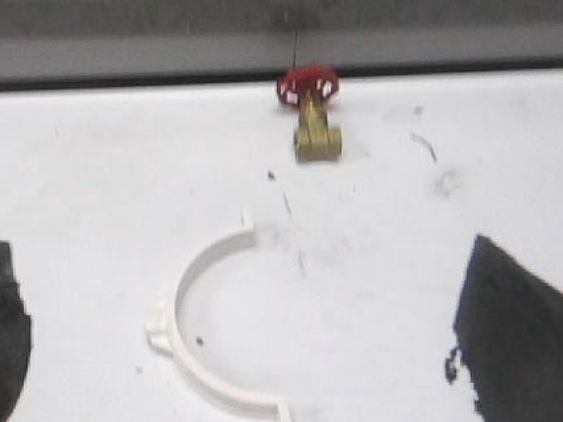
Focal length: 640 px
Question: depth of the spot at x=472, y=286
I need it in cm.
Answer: 11.0 cm.

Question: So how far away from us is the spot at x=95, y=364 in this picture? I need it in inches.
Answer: 14.7 in.

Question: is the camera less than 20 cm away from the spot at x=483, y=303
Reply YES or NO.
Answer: YES.

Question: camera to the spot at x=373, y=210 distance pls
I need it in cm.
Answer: 46.1 cm.

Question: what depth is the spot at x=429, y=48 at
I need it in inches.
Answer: 21.6 in.

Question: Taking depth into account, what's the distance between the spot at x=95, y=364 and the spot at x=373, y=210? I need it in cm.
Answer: 21.0 cm.

